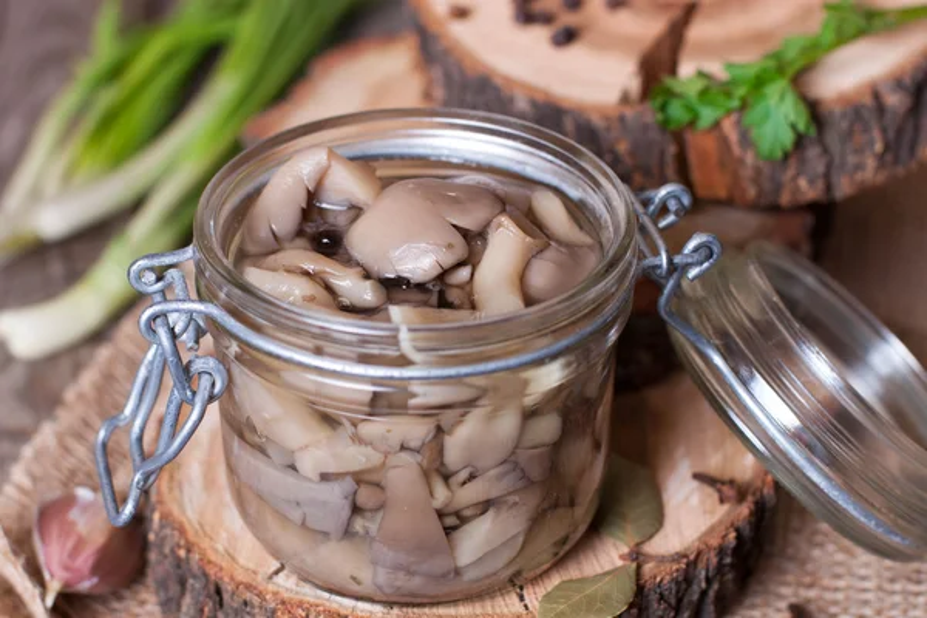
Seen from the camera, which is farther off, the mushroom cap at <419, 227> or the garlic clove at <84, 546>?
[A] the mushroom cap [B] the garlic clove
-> B
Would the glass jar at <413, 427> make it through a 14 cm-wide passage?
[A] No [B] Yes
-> B
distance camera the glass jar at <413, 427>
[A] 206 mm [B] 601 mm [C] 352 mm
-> C
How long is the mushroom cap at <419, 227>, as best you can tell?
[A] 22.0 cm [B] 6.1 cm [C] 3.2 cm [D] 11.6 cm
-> C
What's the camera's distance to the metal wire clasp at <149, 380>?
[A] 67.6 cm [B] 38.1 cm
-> B
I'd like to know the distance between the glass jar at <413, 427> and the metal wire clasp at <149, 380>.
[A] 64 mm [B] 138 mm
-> A
